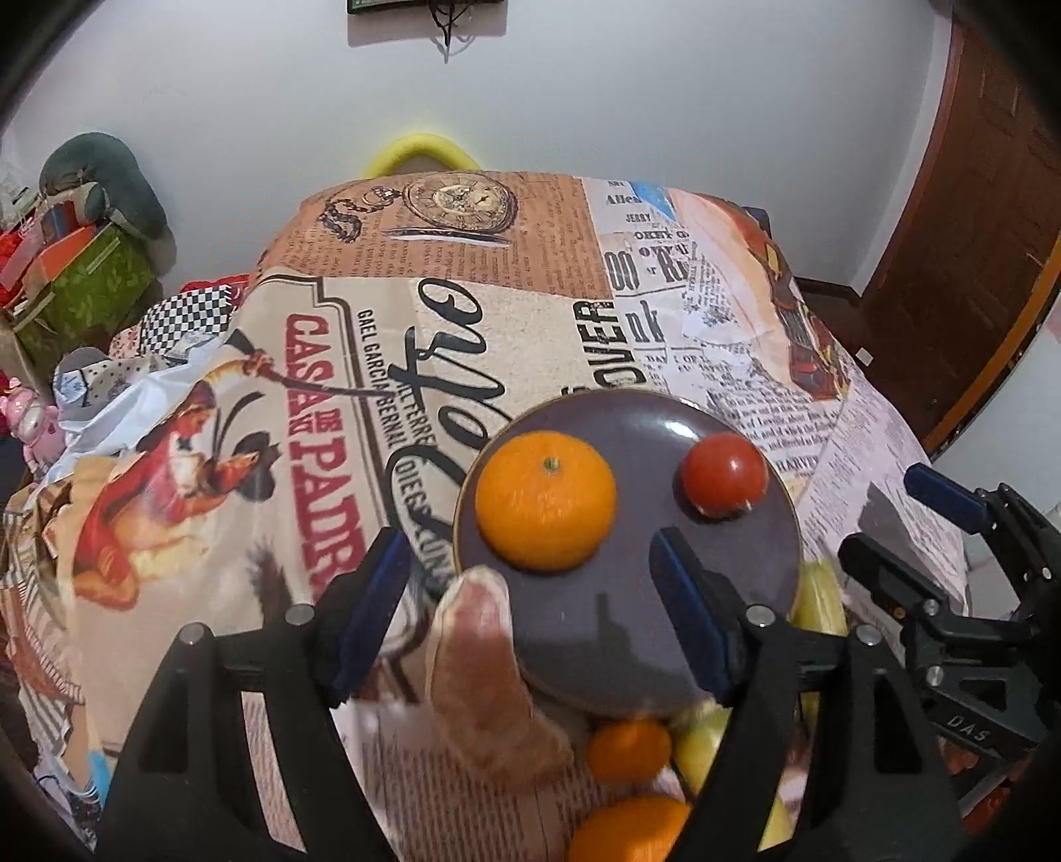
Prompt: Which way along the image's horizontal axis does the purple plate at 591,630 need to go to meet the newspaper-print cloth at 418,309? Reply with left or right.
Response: left

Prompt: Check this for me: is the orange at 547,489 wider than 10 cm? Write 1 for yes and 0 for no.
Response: 0

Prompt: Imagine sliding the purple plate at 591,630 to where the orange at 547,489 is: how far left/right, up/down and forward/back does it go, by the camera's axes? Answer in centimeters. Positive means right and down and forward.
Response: (-2.2, -7.3, -0.7)

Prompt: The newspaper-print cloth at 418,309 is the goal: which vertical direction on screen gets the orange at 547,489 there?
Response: up

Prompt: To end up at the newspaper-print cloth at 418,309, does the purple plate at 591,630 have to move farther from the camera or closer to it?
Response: farther

